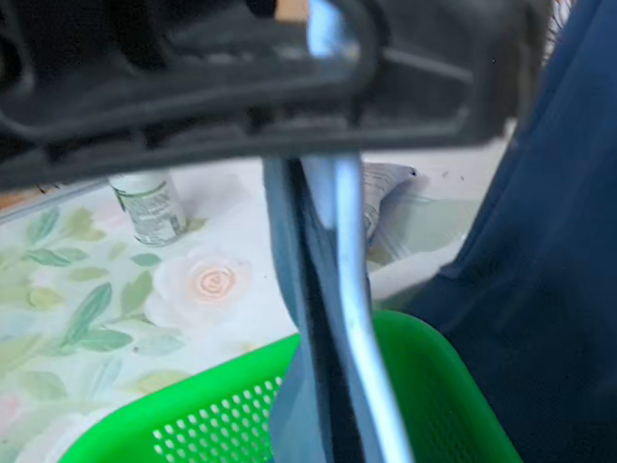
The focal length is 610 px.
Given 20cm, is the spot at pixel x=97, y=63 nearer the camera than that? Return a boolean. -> true
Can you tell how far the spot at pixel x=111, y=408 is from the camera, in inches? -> 21.2in
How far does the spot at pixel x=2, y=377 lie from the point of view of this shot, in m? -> 0.573m
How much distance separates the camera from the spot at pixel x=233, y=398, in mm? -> 430mm
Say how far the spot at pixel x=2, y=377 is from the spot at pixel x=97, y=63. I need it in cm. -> 54.0cm
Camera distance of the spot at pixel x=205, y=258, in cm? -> 62.6cm
